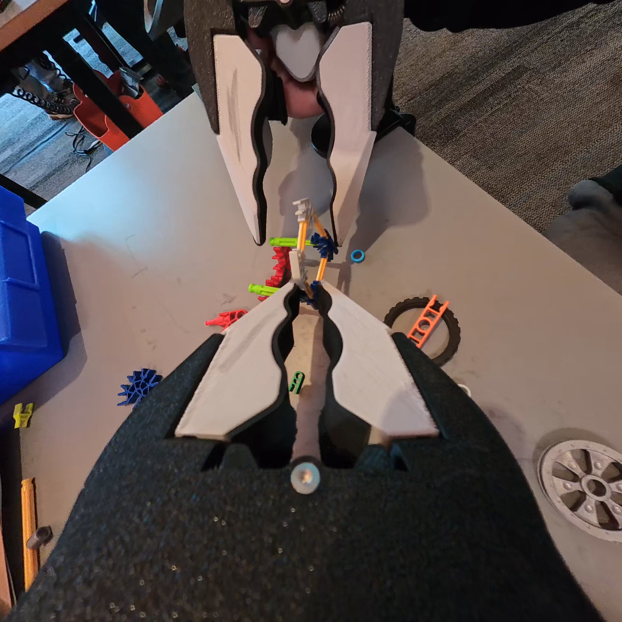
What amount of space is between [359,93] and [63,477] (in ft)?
1.06

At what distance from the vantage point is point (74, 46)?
213.5 cm

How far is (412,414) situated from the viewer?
67 millimetres

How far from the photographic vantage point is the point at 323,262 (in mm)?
160

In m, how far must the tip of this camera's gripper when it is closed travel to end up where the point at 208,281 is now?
0.11

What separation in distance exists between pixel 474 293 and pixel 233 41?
0.19 metres

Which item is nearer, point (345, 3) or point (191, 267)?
point (345, 3)

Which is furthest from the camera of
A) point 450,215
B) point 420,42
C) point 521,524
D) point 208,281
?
point 420,42

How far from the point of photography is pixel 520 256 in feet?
0.53

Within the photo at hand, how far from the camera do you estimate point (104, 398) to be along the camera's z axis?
21.1 cm

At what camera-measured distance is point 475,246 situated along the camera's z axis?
0.17m

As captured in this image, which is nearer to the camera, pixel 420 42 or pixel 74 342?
pixel 74 342

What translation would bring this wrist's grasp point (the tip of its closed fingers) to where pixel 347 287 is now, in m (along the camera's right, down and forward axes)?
(0.026, -0.001, 0.034)

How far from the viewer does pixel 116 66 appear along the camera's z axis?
1.70m

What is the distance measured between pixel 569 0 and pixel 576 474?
33.8 cm

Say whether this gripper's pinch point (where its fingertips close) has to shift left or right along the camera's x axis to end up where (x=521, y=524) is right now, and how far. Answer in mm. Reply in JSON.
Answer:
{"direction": "right", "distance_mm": 39}

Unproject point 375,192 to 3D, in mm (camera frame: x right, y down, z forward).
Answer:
(50, -92, 204)

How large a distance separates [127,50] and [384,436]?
314.4cm

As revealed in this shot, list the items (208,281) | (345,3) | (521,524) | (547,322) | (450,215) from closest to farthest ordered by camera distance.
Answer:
(521,524)
(345,3)
(547,322)
(450,215)
(208,281)

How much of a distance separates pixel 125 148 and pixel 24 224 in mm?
135

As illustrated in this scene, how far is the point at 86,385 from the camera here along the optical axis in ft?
0.72

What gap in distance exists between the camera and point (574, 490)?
120 mm

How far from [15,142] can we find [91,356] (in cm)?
308.6

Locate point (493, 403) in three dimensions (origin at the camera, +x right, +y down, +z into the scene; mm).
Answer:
(100, 51, 143)

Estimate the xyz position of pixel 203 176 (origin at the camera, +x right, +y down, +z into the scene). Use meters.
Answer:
(-0.108, -0.135, 0.262)

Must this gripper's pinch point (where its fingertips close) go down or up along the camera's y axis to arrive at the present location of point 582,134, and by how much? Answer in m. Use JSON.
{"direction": "up", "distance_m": 0.592}
